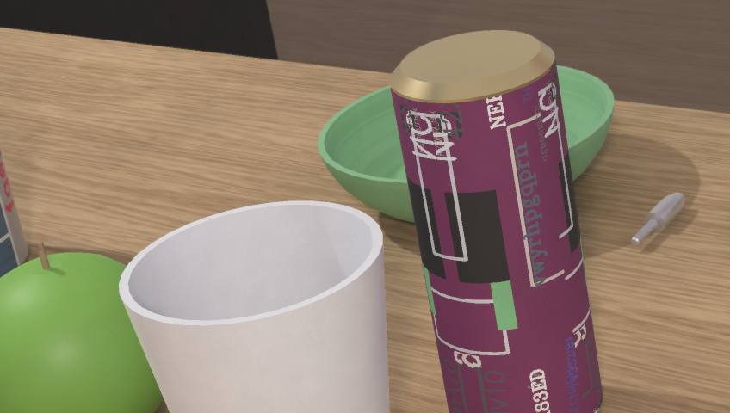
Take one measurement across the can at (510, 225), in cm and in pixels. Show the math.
Physical size ≈ 5.2 cm
Endpoints: (418, 239), (577, 216)
Apparent size = √((577 - 418)² + (239 - 216)²) = 161 px
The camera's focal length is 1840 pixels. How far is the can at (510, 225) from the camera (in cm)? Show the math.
Depth = focal length · physical size / apparent size = 1840 · 5.2 / 161 = 59.4 cm
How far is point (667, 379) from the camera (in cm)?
64.2
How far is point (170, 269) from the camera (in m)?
0.597
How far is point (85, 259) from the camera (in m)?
0.655
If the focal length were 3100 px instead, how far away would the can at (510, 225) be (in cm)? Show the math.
Depth = focal length · physical size / apparent size = 3100 · 5.2 / 161 = 100.1 cm
